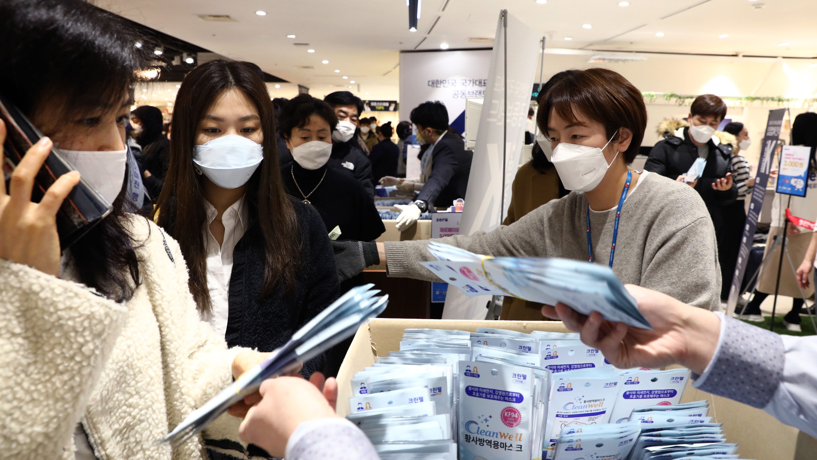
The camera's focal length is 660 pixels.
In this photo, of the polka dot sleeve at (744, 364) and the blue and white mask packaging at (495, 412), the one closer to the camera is the polka dot sleeve.
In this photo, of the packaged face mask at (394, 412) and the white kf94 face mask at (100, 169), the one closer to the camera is the white kf94 face mask.
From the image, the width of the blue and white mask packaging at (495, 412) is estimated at 5.8 inches.
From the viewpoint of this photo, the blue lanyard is 50.3 inches away.
